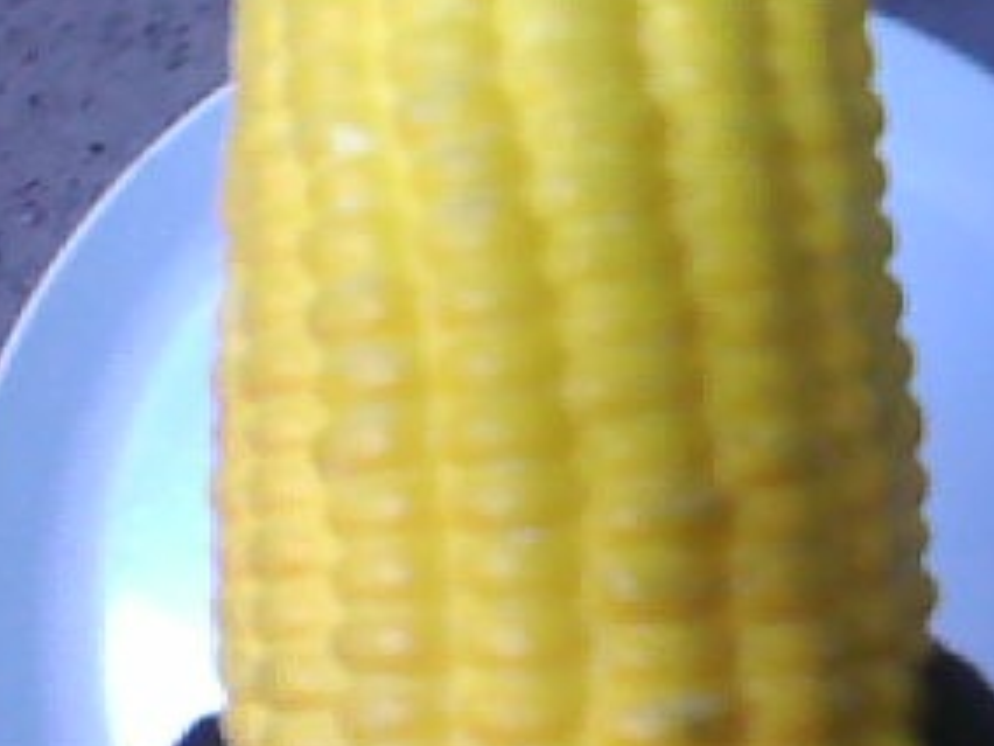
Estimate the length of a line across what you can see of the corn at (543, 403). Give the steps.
True size ≈ 4.0 cm
Endpoints: (217, 416), (906, 389)
Size in the image = sqrt((906 - 217)^2 + (416 - 389)^2) = 690 px
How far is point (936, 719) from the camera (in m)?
0.107
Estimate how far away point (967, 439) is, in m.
0.244
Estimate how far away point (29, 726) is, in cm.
24.7
